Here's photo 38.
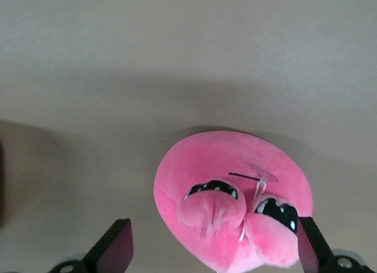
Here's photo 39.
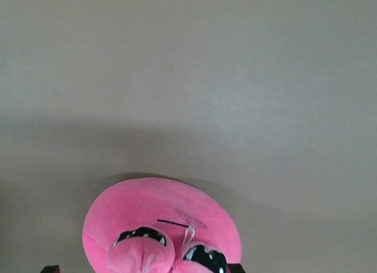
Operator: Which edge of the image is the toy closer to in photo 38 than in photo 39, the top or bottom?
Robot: top
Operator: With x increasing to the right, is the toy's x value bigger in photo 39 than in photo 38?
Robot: no
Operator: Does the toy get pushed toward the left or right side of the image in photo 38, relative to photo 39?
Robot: right
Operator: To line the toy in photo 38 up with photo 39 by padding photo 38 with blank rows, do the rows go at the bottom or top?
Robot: top
